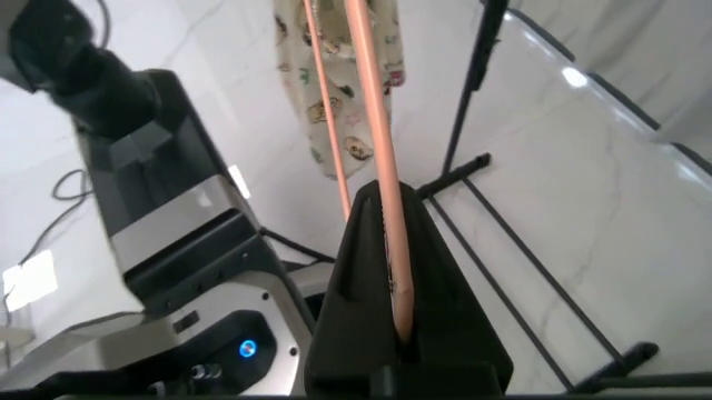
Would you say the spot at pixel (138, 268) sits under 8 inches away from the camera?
no

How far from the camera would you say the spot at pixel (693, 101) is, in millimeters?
1131 millimeters, roughly.

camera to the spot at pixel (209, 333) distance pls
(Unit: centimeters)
34.5 centimeters or so.

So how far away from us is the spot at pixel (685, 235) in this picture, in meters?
Looks like 1.129 meters.

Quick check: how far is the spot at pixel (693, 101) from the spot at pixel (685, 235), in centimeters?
~42.7 centimeters

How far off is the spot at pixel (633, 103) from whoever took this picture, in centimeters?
Around 133.0 centimeters.

